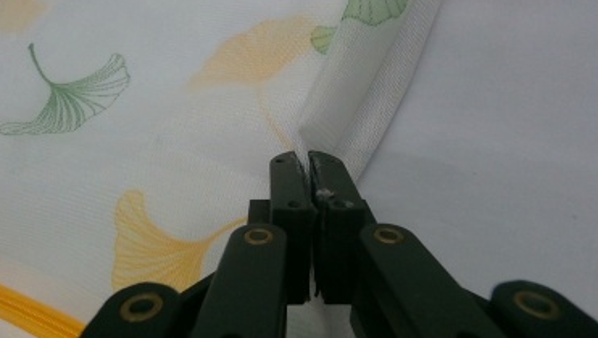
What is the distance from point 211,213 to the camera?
0.408ft

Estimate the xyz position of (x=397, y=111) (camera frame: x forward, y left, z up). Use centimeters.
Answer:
(11.2, -3.1, 1.8)

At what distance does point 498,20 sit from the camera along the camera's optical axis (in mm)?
131

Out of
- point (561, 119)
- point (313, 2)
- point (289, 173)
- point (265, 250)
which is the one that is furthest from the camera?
point (313, 2)

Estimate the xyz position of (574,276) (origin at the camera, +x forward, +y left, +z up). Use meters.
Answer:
(0.105, -0.080, -0.031)

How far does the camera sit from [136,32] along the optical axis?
0.15m

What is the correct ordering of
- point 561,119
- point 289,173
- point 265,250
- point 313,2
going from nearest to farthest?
point 265,250 < point 289,173 < point 561,119 < point 313,2

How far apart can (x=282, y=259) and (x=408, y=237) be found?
0.085ft

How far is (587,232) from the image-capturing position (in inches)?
4.23

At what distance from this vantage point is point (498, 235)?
11.2 cm

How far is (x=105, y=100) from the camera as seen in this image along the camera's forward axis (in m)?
0.14

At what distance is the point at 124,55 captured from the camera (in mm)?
149

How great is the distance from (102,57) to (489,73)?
157 mm

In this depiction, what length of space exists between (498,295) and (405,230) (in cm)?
2.0

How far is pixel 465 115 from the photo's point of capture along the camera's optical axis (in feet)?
0.41

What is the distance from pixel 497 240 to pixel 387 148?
4.5 cm

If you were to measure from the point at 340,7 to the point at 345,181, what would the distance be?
8.6 cm

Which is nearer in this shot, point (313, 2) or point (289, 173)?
point (289, 173)

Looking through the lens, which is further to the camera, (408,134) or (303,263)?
(408,134)

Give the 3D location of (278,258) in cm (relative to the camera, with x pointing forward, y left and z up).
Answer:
(6.4, 0.4, -1.6)

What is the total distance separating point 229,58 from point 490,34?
10.0cm

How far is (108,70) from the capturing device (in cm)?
14.9

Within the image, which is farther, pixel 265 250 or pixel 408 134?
pixel 408 134
